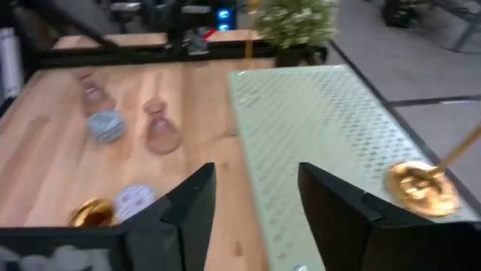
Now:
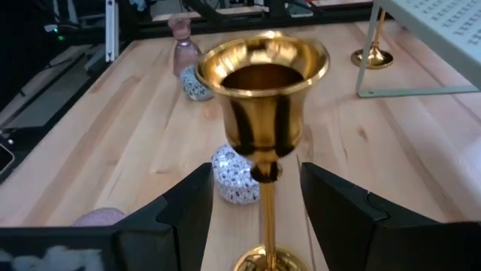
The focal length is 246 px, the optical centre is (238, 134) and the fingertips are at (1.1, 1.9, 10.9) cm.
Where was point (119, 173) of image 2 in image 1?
[34, 218]
